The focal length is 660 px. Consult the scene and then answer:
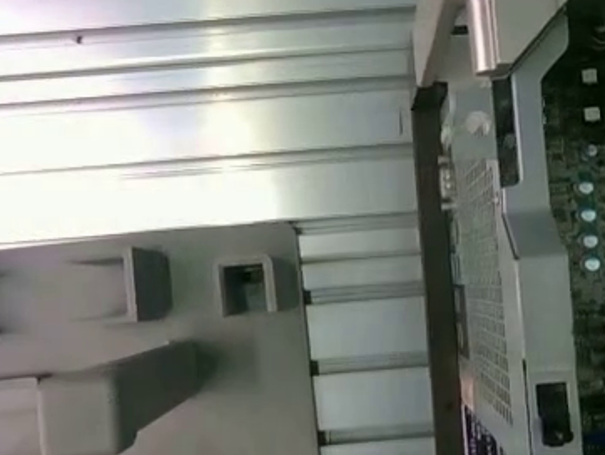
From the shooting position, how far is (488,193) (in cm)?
23.5

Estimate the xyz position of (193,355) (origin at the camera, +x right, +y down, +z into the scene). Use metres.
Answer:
(-0.059, 0.070, 0.368)

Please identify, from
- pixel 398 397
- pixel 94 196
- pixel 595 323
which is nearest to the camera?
pixel 595 323

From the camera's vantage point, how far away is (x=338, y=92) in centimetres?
38.2

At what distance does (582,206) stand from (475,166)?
117 millimetres

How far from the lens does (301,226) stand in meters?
0.38

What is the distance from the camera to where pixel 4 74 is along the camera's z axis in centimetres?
40.3

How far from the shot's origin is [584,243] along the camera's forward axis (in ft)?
1.11

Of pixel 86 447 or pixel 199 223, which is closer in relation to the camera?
pixel 86 447

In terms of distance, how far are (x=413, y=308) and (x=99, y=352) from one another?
17.6cm

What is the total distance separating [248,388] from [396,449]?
0.295 feet

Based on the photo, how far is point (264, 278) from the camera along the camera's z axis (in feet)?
1.10

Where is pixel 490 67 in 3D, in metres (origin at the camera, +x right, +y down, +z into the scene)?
(0.062, -0.053, 0.214)

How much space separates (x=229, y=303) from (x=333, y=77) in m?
0.14

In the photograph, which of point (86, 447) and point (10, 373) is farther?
point (10, 373)

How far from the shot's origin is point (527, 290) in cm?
19.9

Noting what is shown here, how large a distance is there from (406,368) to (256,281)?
97 millimetres

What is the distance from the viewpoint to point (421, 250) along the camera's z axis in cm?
35.6

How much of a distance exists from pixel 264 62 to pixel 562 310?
0.809 ft

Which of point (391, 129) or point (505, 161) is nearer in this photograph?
point (505, 161)

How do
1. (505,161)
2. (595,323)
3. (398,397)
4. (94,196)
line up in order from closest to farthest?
(505,161) → (595,323) → (398,397) → (94,196)

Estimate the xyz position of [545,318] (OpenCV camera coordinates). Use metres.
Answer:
(0.076, 0.028, 0.198)

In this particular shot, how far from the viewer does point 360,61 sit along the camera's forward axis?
0.38 meters
